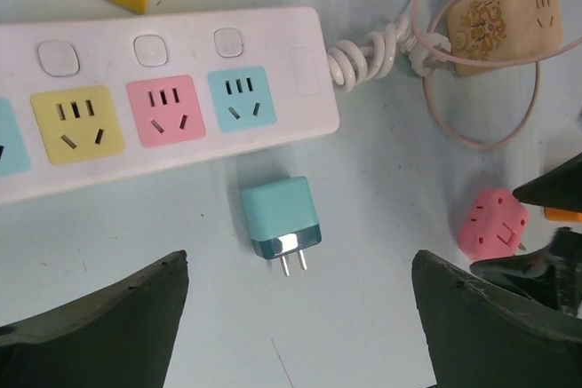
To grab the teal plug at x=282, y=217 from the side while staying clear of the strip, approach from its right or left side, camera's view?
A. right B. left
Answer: A
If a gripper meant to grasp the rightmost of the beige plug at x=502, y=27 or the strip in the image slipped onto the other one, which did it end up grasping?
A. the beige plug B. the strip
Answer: B
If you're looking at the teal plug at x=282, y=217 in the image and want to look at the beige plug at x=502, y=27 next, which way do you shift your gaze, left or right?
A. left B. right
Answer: B
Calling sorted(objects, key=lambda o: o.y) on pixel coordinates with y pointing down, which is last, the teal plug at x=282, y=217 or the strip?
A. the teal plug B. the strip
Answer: A
